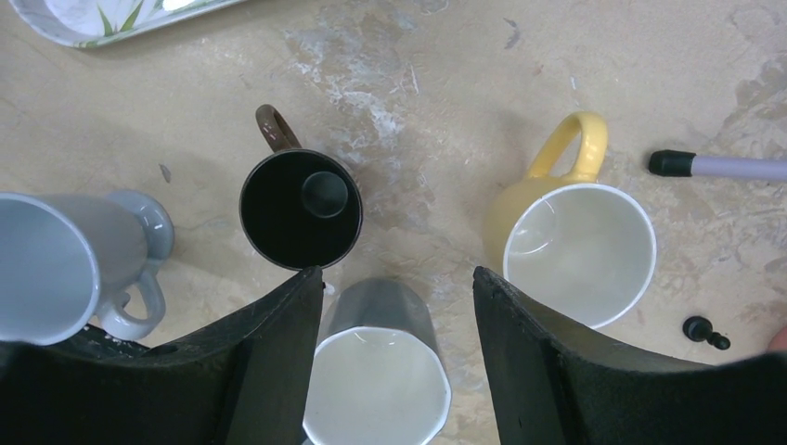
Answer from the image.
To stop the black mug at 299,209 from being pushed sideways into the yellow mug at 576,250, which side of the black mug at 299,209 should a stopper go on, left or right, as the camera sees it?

Right.

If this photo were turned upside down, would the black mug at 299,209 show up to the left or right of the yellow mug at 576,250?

Right.

